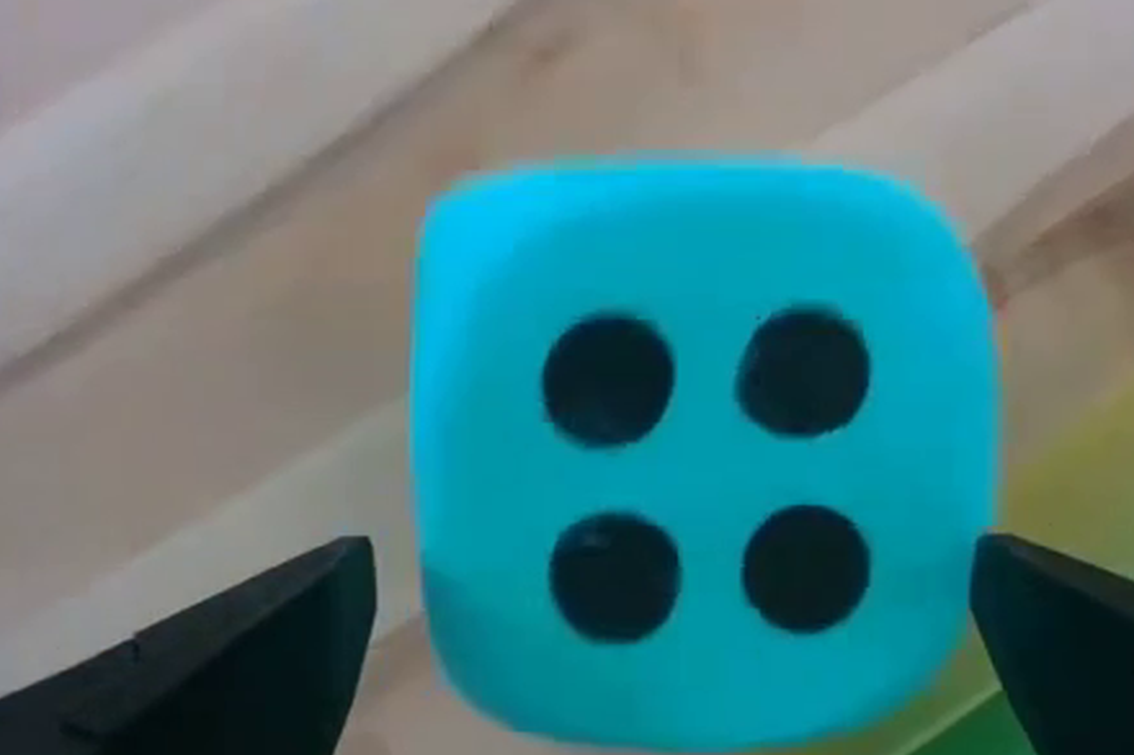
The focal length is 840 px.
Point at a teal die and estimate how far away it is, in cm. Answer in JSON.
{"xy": [702, 452], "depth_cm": 10.3}
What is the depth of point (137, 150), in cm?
17.2
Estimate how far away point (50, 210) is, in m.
0.172
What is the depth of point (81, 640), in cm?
18.1
